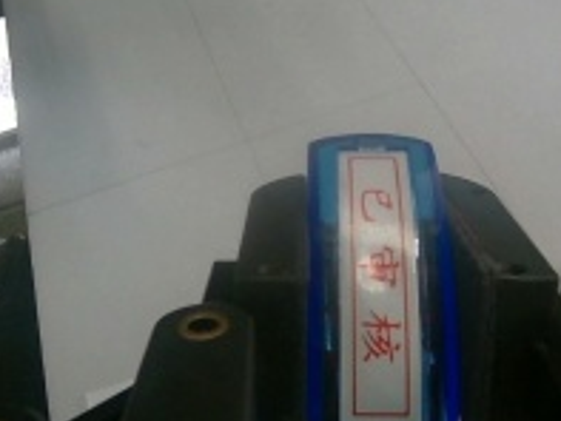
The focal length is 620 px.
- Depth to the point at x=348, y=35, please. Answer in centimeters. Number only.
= 33.5
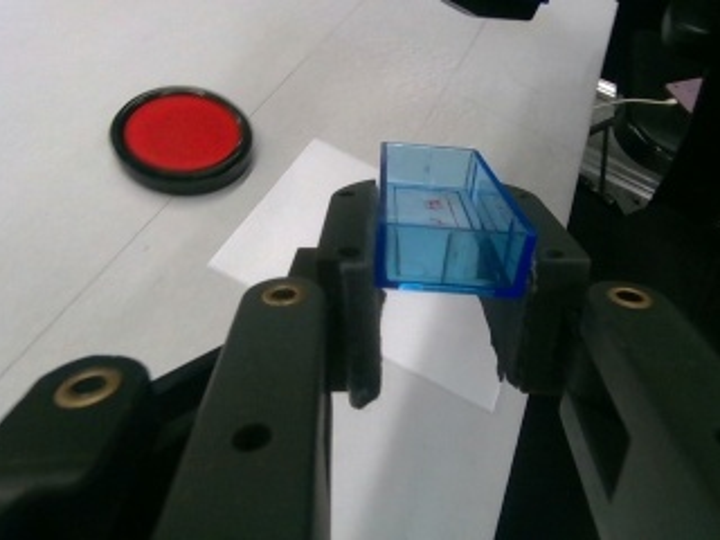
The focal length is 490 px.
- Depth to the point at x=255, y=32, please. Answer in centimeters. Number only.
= 33.5
